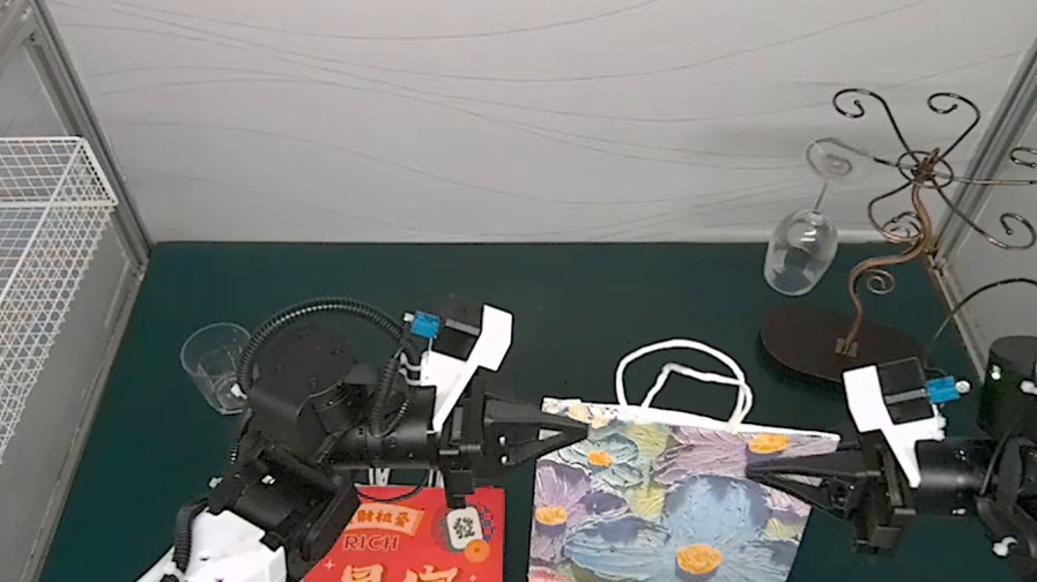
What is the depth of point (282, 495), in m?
0.570
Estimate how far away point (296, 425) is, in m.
0.526
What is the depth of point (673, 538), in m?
0.675
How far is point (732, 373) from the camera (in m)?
0.533
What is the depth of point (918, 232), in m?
0.931
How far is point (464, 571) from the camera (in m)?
0.884
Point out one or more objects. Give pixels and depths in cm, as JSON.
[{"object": "wine glass", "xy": [800, 248], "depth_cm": 96.6}]
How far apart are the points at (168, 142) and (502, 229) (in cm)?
47.3
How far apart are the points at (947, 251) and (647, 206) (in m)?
0.461
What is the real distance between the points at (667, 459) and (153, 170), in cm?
87.5
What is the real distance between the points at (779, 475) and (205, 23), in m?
0.817
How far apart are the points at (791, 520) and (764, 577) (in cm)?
7.2
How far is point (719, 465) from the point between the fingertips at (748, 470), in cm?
2.2
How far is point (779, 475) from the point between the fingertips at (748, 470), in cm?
2.3
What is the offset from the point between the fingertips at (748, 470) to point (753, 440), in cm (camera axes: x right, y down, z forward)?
-0.5, -2.6, -3.0
